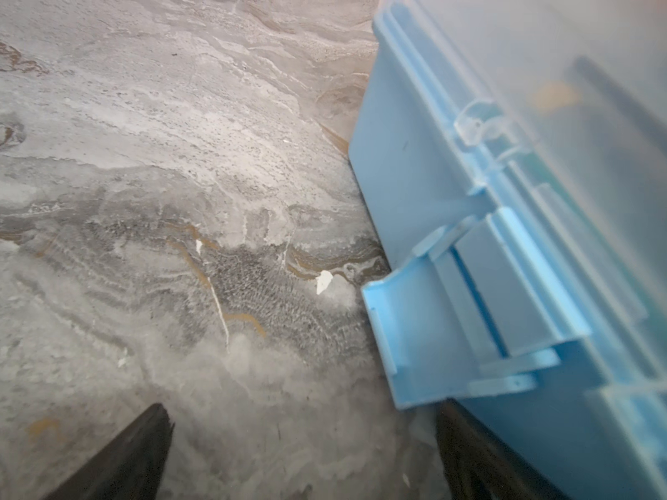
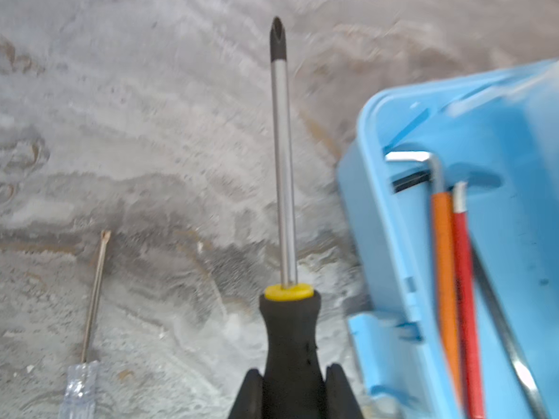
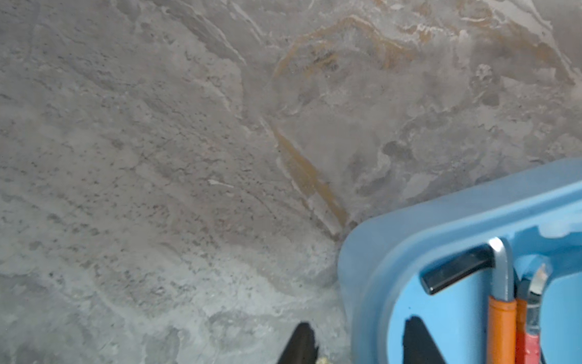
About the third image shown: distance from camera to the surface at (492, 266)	6 in
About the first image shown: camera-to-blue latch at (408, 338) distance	4 in
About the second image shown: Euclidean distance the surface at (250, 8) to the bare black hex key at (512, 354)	12 in
